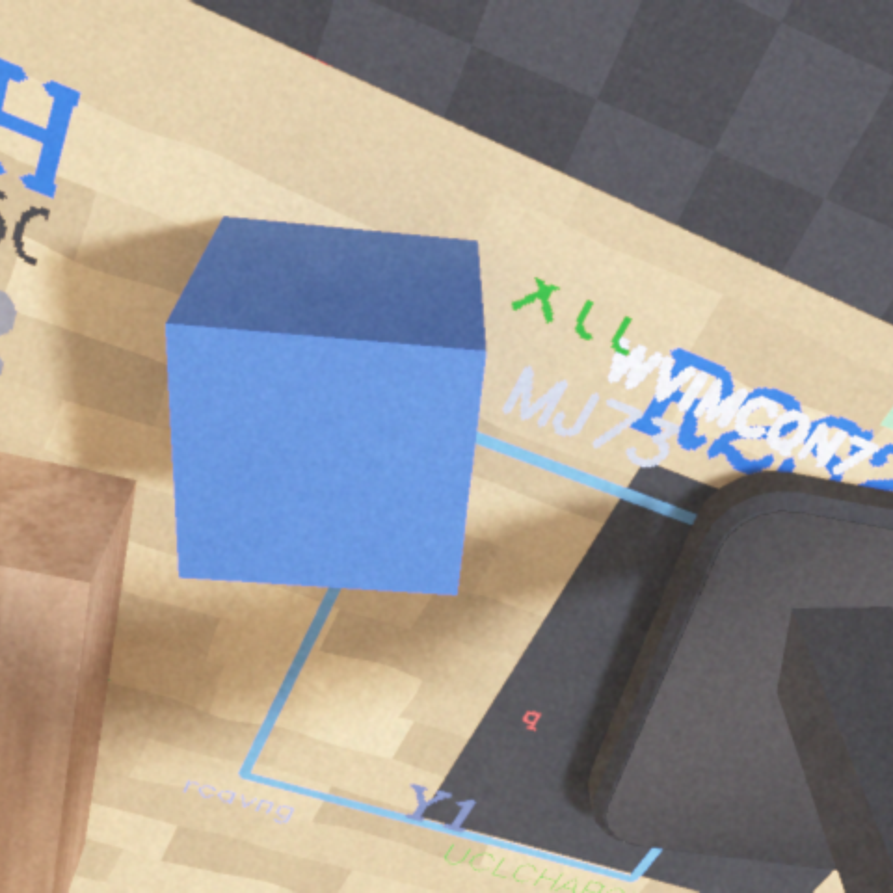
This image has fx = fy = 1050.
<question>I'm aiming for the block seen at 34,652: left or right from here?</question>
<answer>left</answer>
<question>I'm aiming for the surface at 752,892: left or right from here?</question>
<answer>right</answer>
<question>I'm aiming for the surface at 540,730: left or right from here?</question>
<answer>right</answer>
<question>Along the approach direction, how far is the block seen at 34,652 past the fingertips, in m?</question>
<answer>approx. 0.006m</answer>
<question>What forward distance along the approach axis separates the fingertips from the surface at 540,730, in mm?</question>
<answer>approx. 29mm</answer>
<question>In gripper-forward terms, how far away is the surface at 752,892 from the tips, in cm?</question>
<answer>approx. 3.0cm</answer>
